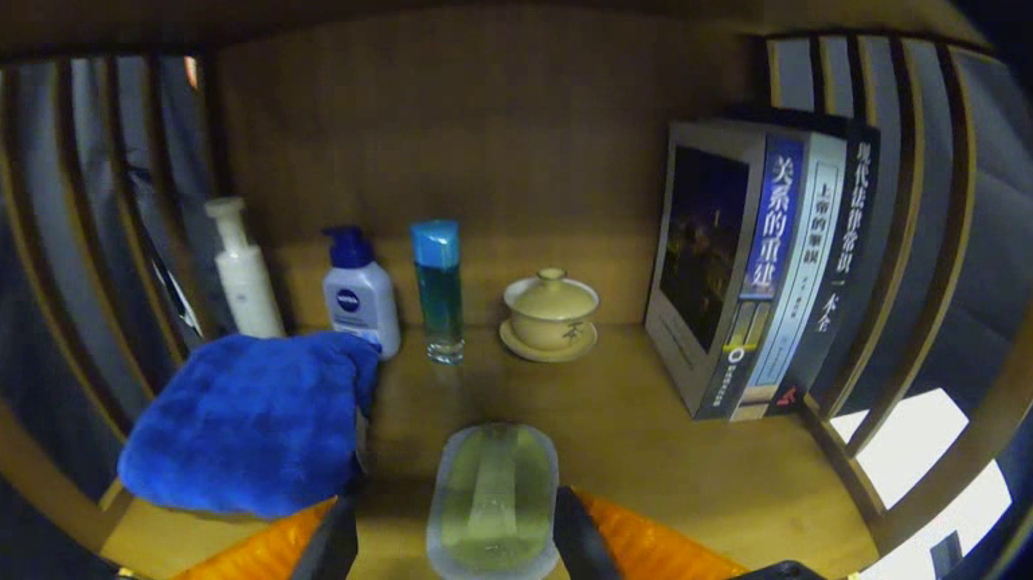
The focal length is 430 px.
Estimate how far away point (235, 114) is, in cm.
35.5
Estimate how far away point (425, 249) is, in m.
0.328
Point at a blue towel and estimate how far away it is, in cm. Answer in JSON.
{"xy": [251, 423], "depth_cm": 22.7}
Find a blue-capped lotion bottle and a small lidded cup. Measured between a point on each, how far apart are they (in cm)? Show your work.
Blue-capped lotion bottle: at (360, 292), depth ≈ 36.7 cm
Small lidded cup: at (550, 313), depth ≈ 34.6 cm
Gap in the image plane ≈ 16.0 cm
Depth gap = 36.7 - 34.6 = 2.1 cm
Total distance = √(gap in the image plane² + depth gap²) = √(16.0² + 2.1²) = 16.1 cm
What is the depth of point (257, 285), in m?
0.390
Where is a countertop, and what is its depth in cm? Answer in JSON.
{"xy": [657, 432], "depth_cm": 26.6}
